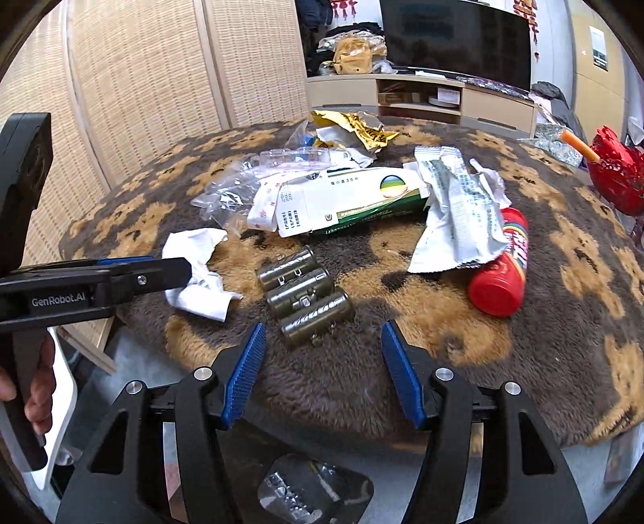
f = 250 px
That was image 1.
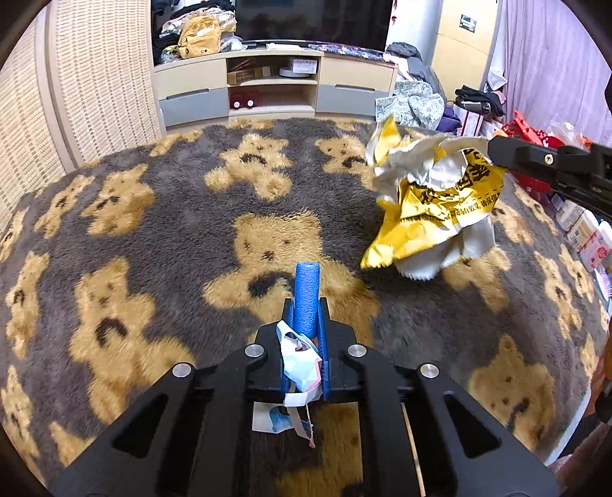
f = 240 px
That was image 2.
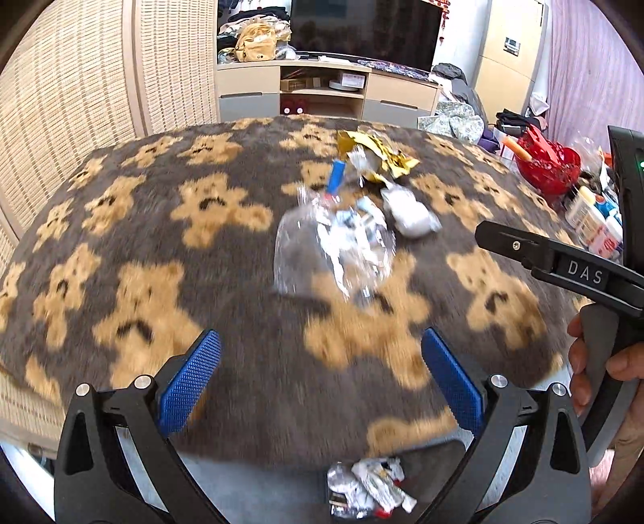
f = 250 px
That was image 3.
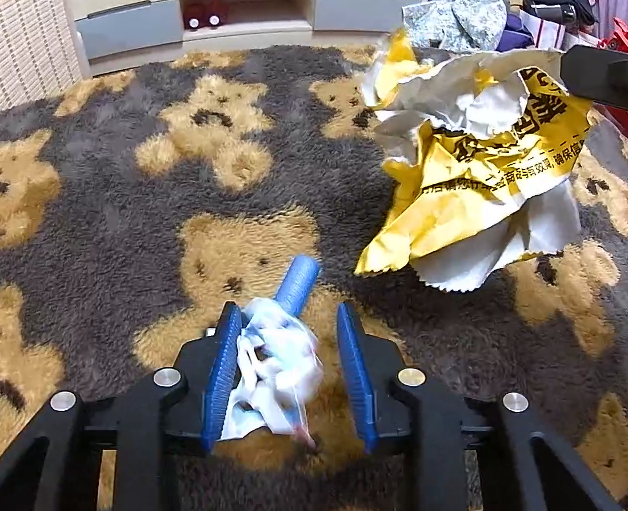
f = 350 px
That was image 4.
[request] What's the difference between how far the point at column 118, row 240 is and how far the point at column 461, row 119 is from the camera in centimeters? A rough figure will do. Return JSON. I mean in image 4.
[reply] {"estimate_cm": 6}
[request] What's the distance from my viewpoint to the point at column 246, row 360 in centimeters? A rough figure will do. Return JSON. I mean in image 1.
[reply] {"estimate_cm": 9}
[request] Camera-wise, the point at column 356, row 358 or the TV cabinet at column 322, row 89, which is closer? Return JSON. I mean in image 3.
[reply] {"estimate": "point at column 356, row 358"}
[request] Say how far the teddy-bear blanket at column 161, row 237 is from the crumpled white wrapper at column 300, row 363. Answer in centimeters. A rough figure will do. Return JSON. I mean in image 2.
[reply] {"estimate_cm": 16}
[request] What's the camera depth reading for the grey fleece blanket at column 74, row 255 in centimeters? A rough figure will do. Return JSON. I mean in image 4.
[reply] {"estimate_cm": 16}
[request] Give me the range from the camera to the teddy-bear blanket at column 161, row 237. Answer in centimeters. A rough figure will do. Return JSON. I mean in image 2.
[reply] {"estimate_cm": 17}
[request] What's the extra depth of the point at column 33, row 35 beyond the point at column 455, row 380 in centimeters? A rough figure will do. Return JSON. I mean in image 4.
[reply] {"estimate_cm": 32}
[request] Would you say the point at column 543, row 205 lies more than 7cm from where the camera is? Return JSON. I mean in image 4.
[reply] {"estimate": true}
